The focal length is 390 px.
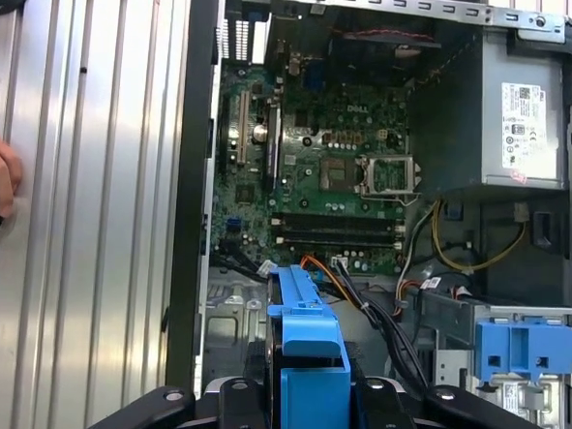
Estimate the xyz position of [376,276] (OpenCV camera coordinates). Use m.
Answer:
(0.111, 0.076, 0.472)

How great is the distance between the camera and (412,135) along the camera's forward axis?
48.2 cm

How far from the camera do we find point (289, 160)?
463 millimetres

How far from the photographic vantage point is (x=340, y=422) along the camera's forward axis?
11.6 centimetres

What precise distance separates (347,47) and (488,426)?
327 millimetres

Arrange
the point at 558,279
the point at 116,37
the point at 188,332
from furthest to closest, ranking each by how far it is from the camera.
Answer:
the point at 116,37, the point at 558,279, the point at 188,332

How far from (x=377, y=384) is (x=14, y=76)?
1.743 feet

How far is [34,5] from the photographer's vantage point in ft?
1.497

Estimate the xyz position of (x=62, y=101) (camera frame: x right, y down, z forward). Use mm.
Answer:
(-270, -137, 452)

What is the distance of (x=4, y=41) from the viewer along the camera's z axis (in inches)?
17.67

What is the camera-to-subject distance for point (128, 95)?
0.462 m

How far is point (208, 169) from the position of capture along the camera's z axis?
11.78 inches

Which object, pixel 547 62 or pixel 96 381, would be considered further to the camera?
pixel 96 381

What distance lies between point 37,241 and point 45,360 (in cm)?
13.7

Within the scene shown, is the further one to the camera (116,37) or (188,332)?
(116,37)

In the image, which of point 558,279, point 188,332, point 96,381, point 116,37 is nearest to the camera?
point 188,332

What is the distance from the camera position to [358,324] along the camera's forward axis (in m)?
0.480

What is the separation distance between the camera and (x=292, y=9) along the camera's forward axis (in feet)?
1.070

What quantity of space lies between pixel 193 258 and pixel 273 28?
0.775ft

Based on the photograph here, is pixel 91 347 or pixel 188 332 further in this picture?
pixel 91 347

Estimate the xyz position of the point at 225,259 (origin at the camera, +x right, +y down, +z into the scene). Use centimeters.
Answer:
(-6.7, 4.9, 41.8)

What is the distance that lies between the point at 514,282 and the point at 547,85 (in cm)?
20.1

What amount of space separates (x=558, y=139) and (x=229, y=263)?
33.0 centimetres
